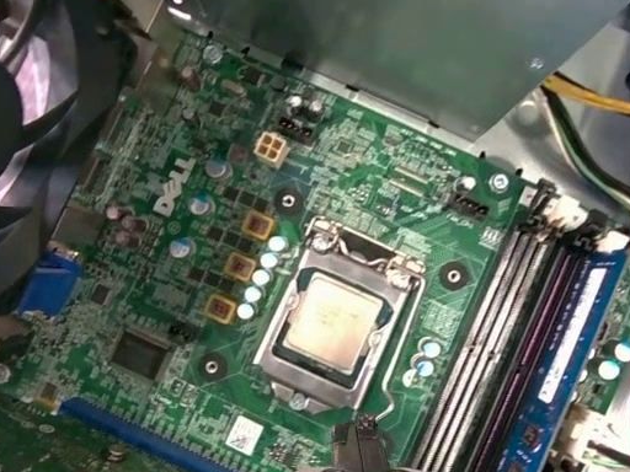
(1) Can you tell how far the socket @ column 270, row 350 is from the camera, in inches? Tell me briefly.
Solution: Close to 7.6 inches.
(2) the depth at point column 300, row 446, in inches? Tell me briefly.
Solution: Roughly 7.7 inches.
(3) What depth would a depth sensor at the camera report for point column 233, row 360, in inches? Tell me briefly.
Solution: Approximately 7.9 inches.
(4) Depth to point column 32, row 172, please. (in inches) Tell me briefly.
Solution: Roughly 6.1 inches.
